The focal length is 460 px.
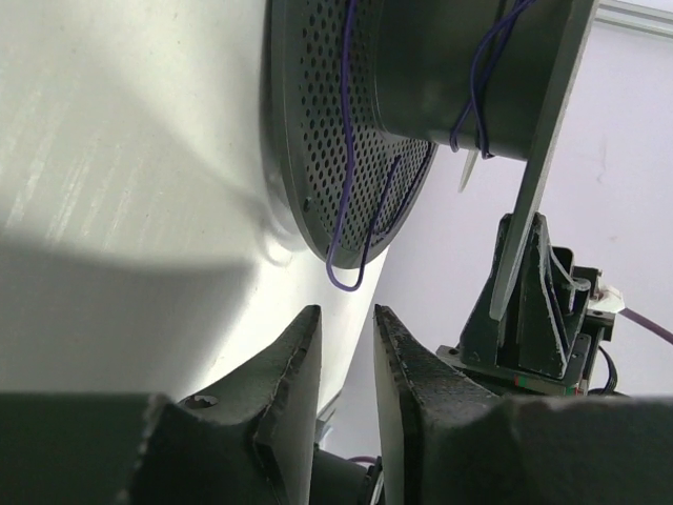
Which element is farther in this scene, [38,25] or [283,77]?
[283,77]

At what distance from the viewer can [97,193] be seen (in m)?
0.077

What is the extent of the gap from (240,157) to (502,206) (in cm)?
66.4

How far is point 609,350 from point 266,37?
72.2cm

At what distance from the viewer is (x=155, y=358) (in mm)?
109

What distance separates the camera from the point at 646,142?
0.710m

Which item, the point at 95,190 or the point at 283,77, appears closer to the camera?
the point at 95,190

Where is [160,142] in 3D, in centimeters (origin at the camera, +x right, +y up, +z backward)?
(-3.4, 2.1, -9.0)

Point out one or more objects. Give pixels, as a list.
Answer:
- cable (348, 126)

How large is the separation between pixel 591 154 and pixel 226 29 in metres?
0.764

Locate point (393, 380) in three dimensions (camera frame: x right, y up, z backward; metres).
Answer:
(0.011, -0.024, -0.084)

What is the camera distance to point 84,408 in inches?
1.27

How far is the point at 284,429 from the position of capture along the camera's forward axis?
72 mm

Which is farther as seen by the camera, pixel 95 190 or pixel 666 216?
pixel 666 216

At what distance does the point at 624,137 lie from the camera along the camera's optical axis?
2.349 feet

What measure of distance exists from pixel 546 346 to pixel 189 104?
0.686 feet

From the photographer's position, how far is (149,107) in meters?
0.084

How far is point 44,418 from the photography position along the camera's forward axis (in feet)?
0.105
